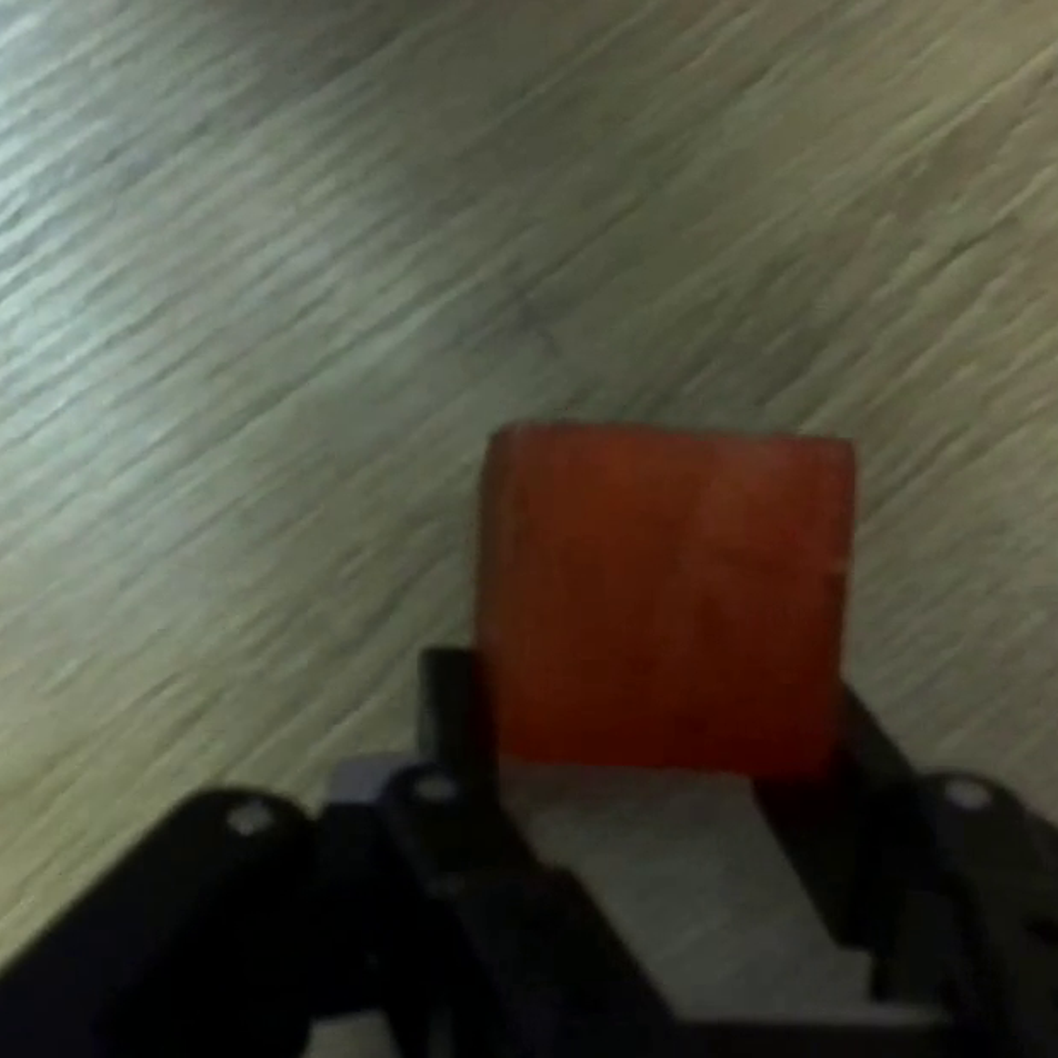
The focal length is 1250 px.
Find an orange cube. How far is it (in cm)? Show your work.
Pixel: (662, 558)
Edges: (651, 767), (672, 431)
Span in pixels = √((672 - 651)² + (767 - 431)²) = 337 px
Real span ≈ 3.9 cm
Depth = focal length · real span / span in pixels = 1250 · 3.9 / 337 = 14.5 cm
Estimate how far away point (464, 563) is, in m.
0.18
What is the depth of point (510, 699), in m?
0.14
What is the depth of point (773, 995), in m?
0.19
